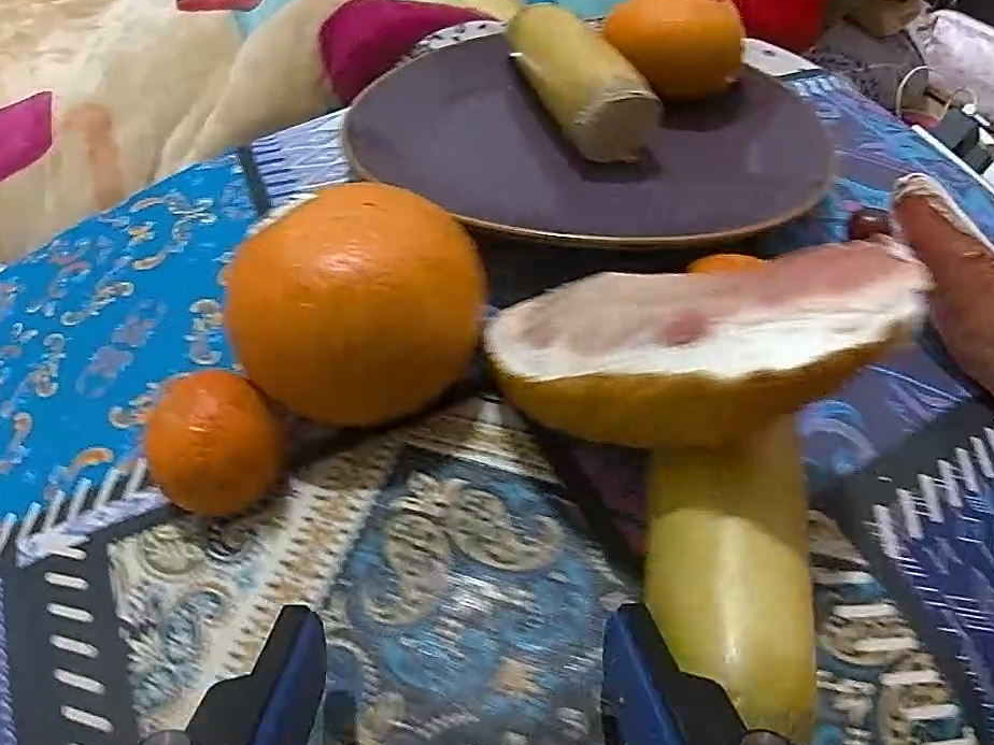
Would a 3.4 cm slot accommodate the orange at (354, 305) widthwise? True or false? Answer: false
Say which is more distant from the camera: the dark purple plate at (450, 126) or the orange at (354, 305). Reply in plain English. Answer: Out of the dark purple plate at (450, 126) and the orange at (354, 305), the one further from the camera is the dark purple plate.
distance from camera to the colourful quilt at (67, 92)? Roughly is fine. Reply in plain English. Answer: The colourful quilt at (67, 92) is at a depth of 40 cm.
